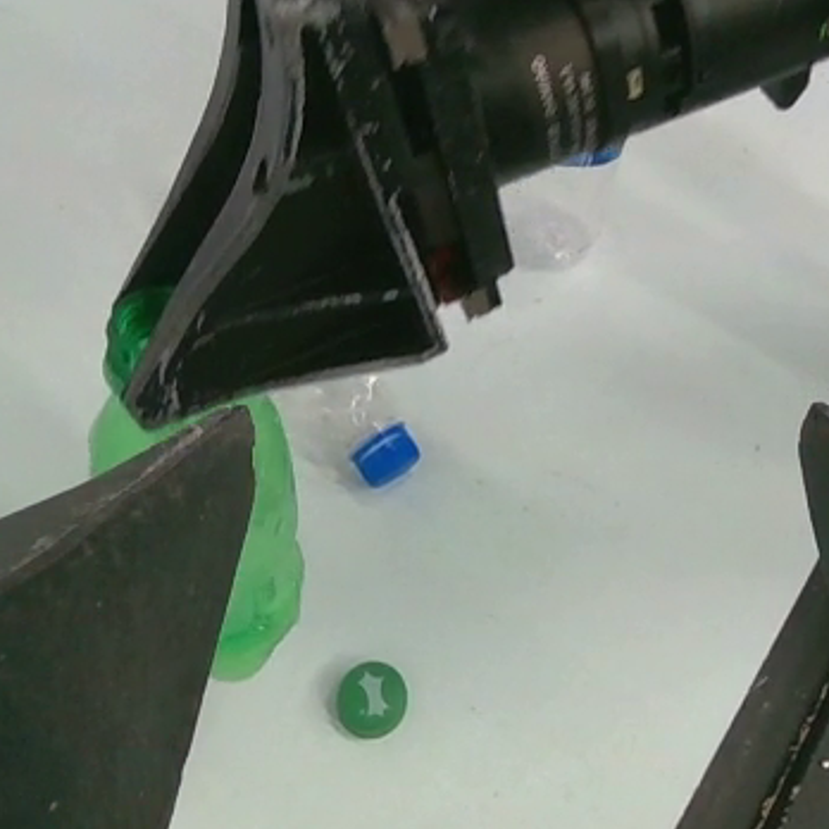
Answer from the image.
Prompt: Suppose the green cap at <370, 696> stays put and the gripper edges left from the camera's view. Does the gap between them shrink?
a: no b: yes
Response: b

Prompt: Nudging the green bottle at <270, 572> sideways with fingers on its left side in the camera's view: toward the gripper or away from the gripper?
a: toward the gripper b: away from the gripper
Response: a

